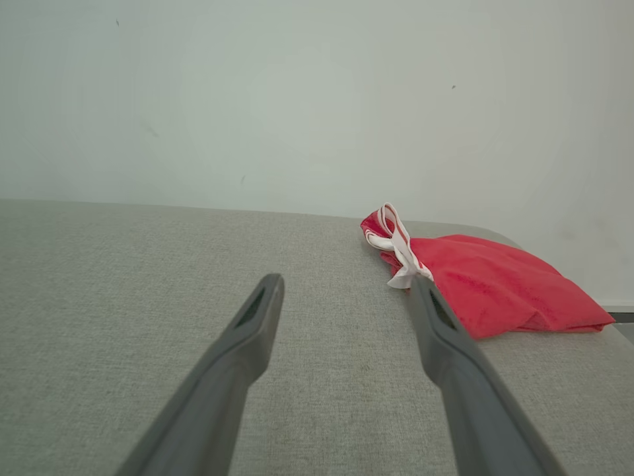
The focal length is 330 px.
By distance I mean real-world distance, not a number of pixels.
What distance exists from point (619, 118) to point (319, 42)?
1.948 ft

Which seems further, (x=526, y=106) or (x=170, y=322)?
(x=526, y=106)

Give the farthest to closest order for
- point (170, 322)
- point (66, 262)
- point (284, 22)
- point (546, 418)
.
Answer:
point (284, 22) > point (66, 262) > point (170, 322) > point (546, 418)

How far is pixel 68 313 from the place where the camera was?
25.2 centimetres

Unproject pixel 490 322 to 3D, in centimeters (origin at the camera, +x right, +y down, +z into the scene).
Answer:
(13.8, 6.7, 23.9)

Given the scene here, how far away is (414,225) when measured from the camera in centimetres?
49.1

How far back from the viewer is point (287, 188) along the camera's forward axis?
660 mm

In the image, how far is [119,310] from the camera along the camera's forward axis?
10.12 inches

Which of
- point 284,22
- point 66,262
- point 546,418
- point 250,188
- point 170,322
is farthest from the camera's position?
point 250,188

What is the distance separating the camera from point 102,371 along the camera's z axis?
8.26 inches

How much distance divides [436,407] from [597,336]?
201 mm

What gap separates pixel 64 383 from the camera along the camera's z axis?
20.1 centimetres

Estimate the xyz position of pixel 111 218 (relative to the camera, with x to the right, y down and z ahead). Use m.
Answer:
(-0.246, -0.023, 0.415)

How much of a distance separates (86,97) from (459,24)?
646mm

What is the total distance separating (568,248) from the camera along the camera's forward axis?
69.8cm

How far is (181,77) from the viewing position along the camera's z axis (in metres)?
0.59

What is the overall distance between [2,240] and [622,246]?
1.11 metres

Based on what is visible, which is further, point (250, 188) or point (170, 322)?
point (250, 188)

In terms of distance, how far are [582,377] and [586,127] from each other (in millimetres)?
586

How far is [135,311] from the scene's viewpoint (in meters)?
0.26

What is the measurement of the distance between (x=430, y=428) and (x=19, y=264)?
0.37m

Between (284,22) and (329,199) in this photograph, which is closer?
(284,22)

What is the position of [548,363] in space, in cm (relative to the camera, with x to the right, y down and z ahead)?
(18.8, 10.2, 23.5)
